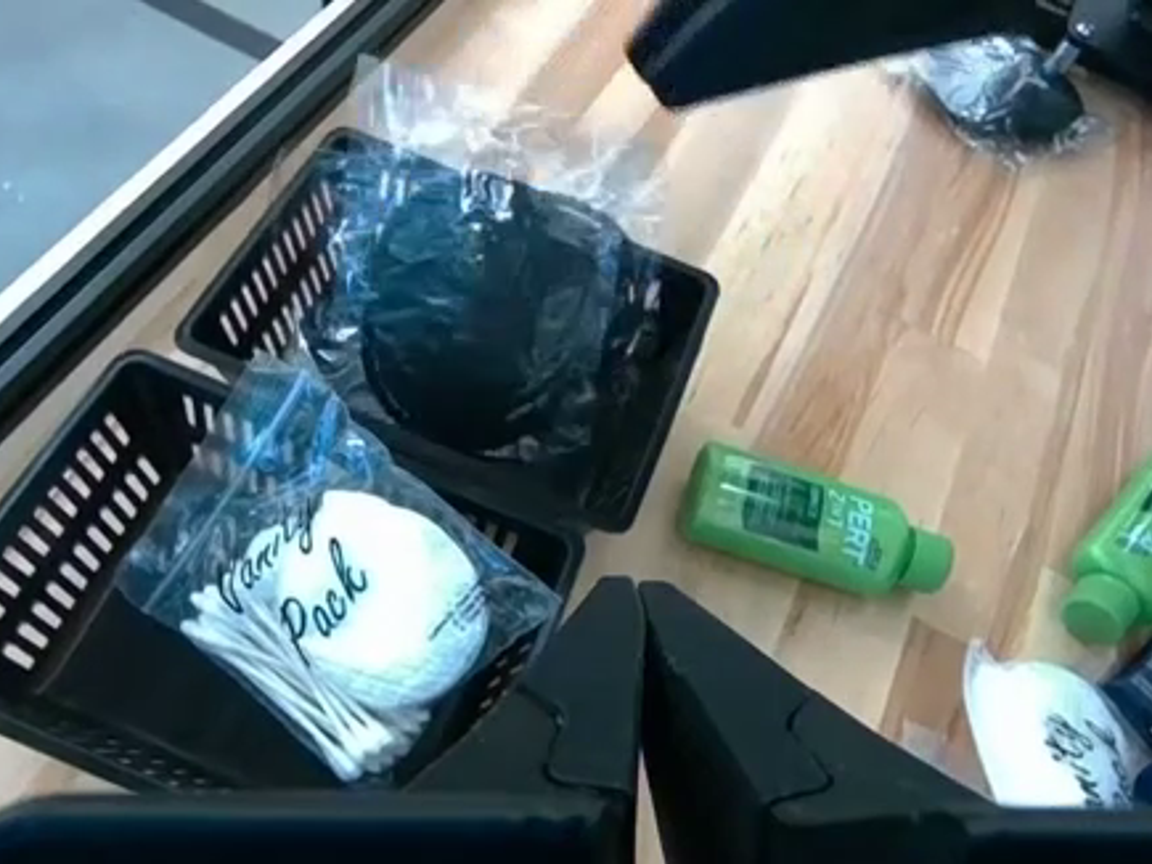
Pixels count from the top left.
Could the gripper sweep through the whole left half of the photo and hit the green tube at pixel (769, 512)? no
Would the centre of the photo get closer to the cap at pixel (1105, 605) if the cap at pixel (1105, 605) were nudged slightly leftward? yes
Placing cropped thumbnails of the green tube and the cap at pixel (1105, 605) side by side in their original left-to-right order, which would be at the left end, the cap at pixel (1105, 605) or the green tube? the green tube
